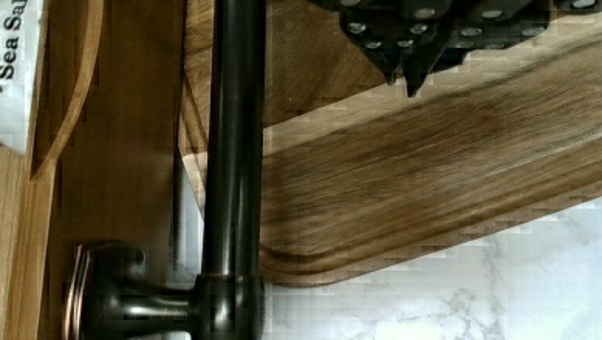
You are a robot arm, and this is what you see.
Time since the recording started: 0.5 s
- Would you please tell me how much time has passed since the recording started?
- 0.5 s have passed since the recording started.
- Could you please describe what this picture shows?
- A close-up view from above shows a dark metal bar handle beside brown boards or trays with wood grain, a white marbled surface, part of a printed label, and black gripper fingers at the top edge.
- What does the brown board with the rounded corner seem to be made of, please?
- Wood, judging by its grain
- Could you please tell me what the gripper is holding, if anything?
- The gripper doesn't appear to be holding anything.
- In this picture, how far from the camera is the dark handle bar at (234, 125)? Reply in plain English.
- The dark handle bar at (234, 125) has a depth from the camera of 186 millimeters.
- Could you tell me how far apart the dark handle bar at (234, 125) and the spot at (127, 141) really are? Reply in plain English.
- Going straight from the dark handle bar at (234, 125) to the spot at (127, 141) covers 57 millimeters.
